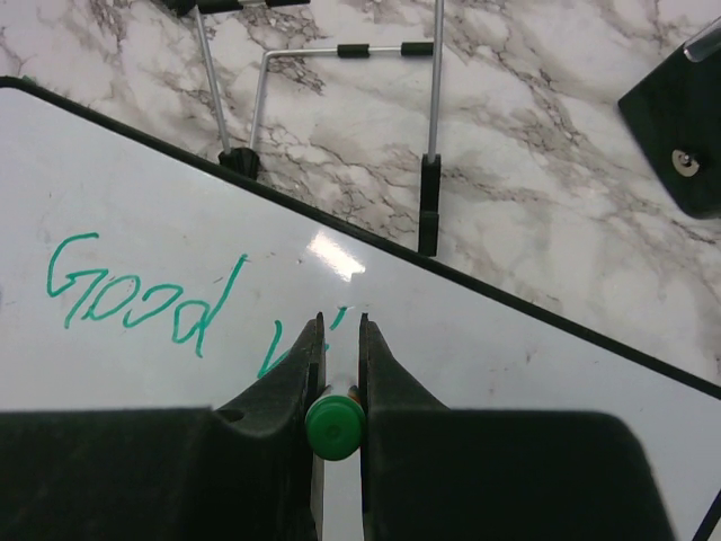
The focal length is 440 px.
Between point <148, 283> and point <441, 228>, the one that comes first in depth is point <148, 283>.
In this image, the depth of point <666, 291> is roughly 29.4 centimetres.
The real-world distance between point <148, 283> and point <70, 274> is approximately 4.5 centimetres.
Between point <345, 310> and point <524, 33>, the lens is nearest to point <345, 310>.
